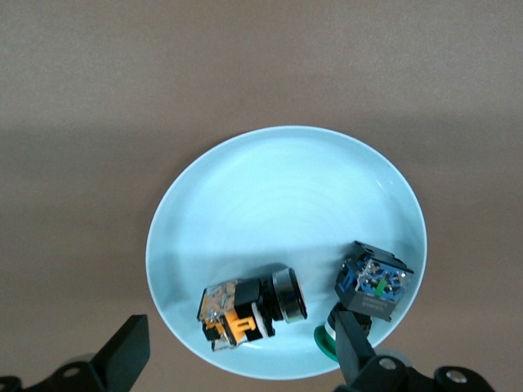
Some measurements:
Along the tool's pointing axis, how far past the tip is the light blue plate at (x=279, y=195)?
Options: 0.102 metres | 0.055 metres
-> 0.055 metres
Relative to the hand, does the light blue plate fall on the left or right?
Options: right | left
-> right
How far is the light blue plate displaced vertically from the end effector's aim, in the end effector frame?
Options: up by 0.060 metres | down by 0.060 metres
-> up by 0.060 metres
